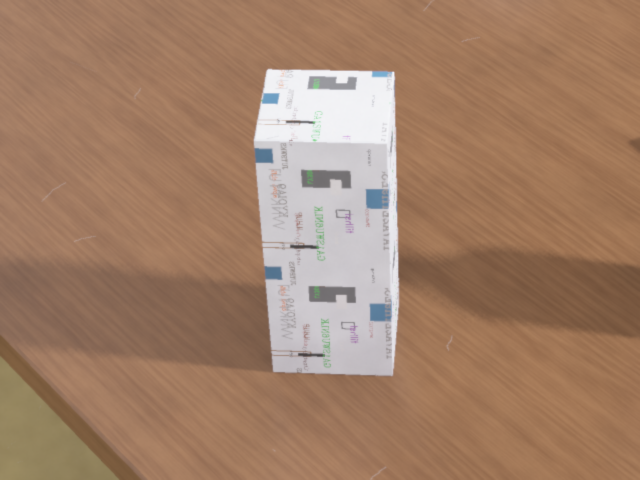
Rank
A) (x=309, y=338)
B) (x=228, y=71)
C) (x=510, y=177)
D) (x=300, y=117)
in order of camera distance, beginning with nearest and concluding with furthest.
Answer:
(x=300, y=117), (x=309, y=338), (x=510, y=177), (x=228, y=71)

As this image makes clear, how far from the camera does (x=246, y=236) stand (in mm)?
1279

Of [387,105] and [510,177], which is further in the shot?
[510,177]

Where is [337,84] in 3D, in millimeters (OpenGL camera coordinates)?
(10, 92, -1088)

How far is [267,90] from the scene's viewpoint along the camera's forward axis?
1087 mm

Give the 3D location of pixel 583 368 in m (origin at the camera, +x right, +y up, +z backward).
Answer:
(0.168, -0.082, -1.168)

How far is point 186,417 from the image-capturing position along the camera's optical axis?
1.150m

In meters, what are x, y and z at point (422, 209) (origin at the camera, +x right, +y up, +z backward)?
(0.072, 0.022, -1.292)

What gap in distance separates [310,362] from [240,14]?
16.38 inches

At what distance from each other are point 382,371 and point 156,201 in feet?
0.790

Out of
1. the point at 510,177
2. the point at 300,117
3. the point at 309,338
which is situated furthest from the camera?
the point at 510,177

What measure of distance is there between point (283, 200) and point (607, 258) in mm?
275

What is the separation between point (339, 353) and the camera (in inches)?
45.67

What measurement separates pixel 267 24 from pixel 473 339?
15.57 inches

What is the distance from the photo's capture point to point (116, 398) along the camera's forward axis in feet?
3.824

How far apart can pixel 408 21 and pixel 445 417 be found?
0.435m

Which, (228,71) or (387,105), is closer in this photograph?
(387,105)

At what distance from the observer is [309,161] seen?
1.059m

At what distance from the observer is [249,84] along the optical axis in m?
1.413

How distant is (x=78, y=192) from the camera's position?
1.323m

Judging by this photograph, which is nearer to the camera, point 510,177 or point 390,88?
point 390,88

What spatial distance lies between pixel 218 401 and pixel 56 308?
5.71 inches

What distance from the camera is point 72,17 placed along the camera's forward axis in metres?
1.493
